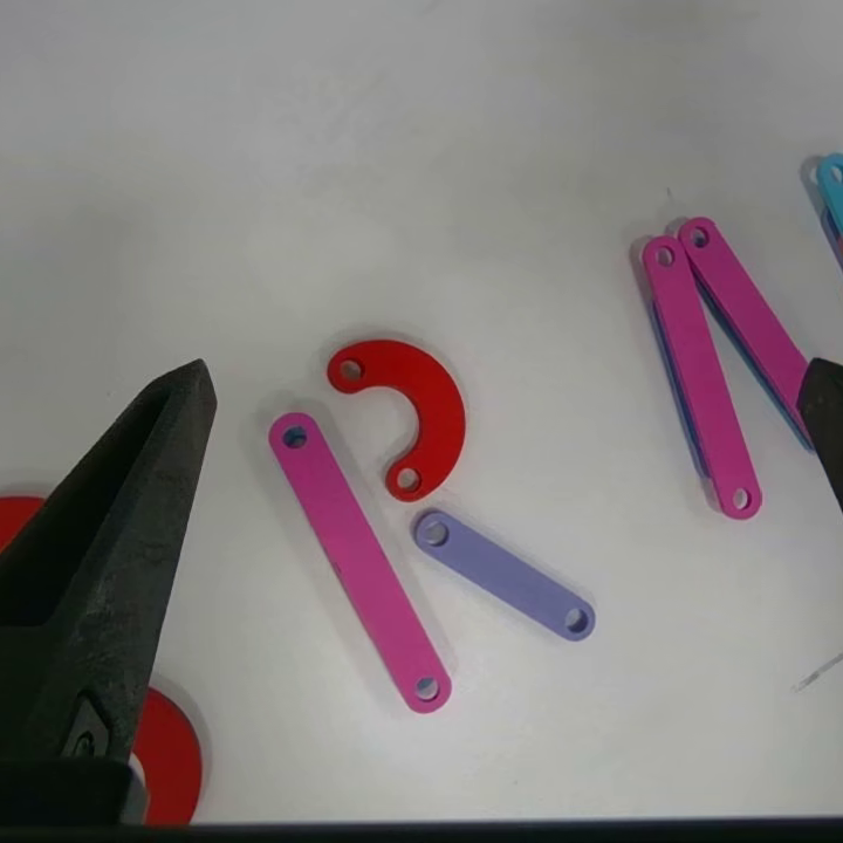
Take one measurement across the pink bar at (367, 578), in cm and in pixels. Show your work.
Actual span ≈ 13.2 cm
Edge pixels: (283, 416), (435, 708)
Apparent span = √((435 - 283)² + (708 - 416)²) = 329 px
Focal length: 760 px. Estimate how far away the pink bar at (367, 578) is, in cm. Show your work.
Depth = focal length × actual span / apparent span = 760 × 13.2 / 329 = 30.5 cm
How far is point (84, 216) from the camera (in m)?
0.294
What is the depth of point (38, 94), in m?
0.294
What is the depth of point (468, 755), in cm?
31.0
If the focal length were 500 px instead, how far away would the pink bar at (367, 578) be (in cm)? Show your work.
Depth = focal length × actual span / apparent span = 500 × 13.2 / 329 = 20.1 cm
